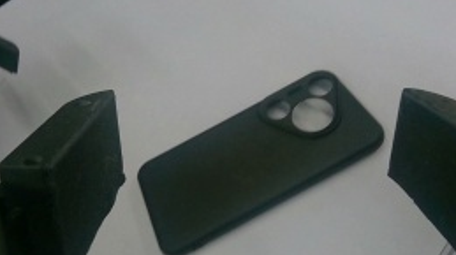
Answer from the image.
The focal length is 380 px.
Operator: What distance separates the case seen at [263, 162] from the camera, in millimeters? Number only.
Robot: 256
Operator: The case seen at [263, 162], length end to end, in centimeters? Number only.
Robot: 16.3
